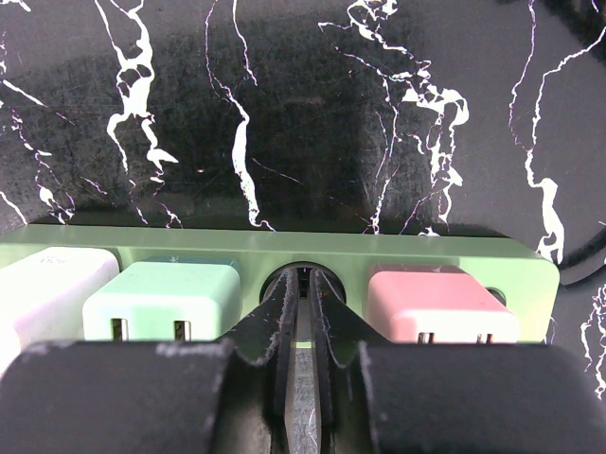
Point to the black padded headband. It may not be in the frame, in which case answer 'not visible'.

not visible

Estimate depth: point column 567, row 235. (Unit: centimeters) Round it.

18cm

Estimate how far point column 280, row 147 lies from point column 590, row 333 in the physical scene. (Unit: centimeters) Round it.

19cm

How far away from the viewer does the pink plug sit (centimeters)? Round it. It may not be in the frame, in which case answer 'not visible'.

12cm

